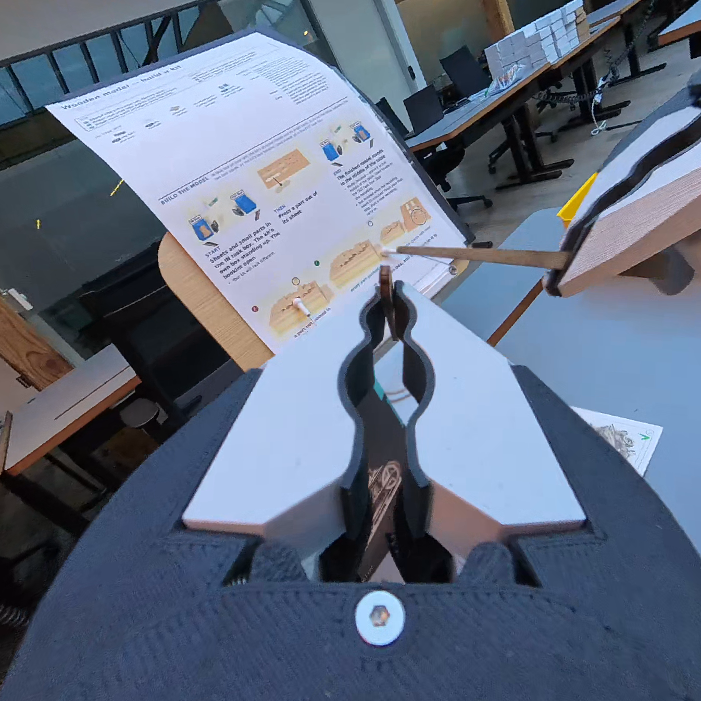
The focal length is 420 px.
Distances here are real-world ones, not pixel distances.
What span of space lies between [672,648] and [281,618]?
1.86 inches

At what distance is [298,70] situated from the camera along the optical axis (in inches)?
19.81

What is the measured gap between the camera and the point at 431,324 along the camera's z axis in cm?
10.8

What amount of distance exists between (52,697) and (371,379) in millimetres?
76

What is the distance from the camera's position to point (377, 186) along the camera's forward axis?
1.662ft

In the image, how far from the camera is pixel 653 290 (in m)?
0.501

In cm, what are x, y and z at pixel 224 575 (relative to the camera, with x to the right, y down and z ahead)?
(-1.7, 3.1, 6.3)

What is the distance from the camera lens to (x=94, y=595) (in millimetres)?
63

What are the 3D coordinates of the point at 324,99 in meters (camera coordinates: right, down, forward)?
(-0.028, -0.308, 0.494)

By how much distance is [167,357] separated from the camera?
127.4cm

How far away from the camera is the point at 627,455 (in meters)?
0.364

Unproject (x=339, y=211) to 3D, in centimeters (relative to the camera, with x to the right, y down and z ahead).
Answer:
(-0.9, -16.8, 48.7)

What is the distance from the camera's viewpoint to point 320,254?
476mm

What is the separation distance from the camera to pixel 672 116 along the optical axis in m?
0.151
